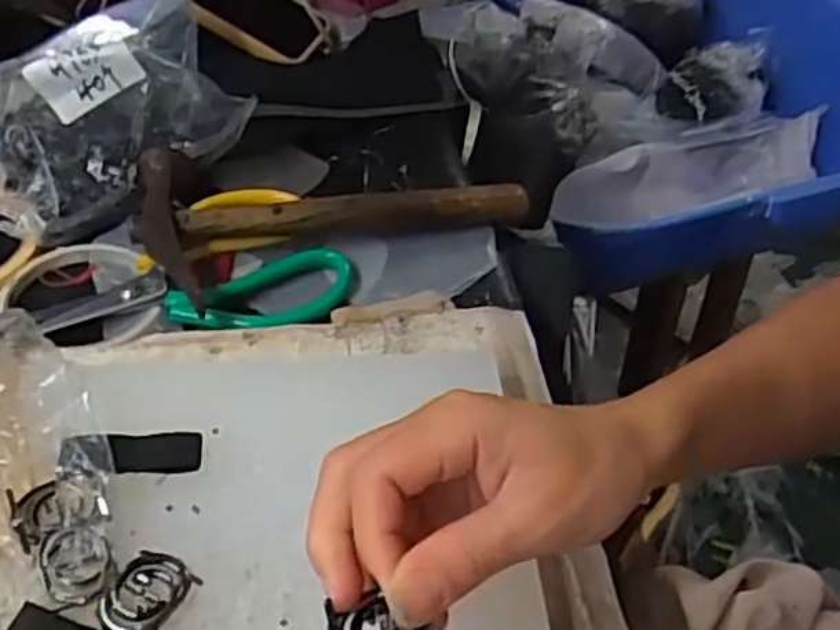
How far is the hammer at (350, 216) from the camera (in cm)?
51.7
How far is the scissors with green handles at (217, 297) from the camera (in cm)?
48.0
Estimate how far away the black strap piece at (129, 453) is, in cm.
36.3
